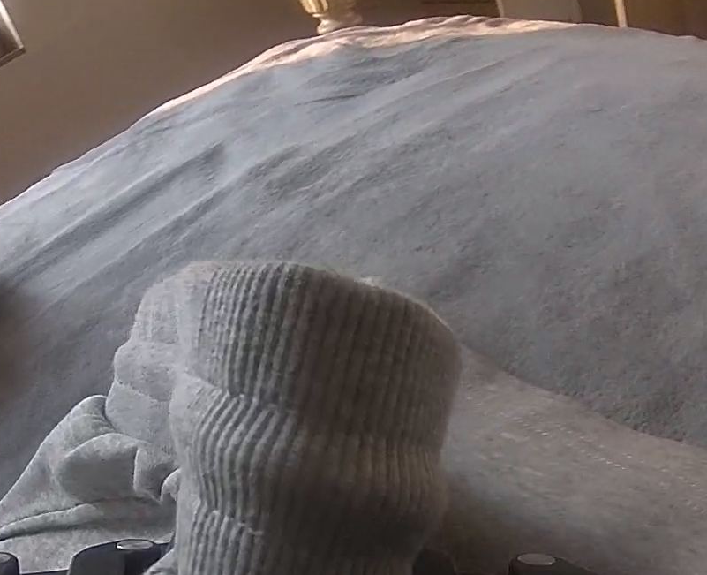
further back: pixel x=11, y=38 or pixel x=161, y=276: pixel x=11, y=38
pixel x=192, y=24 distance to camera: 1332 mm
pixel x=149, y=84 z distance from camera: 1318 mm
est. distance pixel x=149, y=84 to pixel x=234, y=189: 980 mm
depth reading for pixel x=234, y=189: 476 mm
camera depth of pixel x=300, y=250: 376 mm
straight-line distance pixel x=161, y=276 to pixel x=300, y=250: 98 mm
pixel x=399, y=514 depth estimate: 70 mm
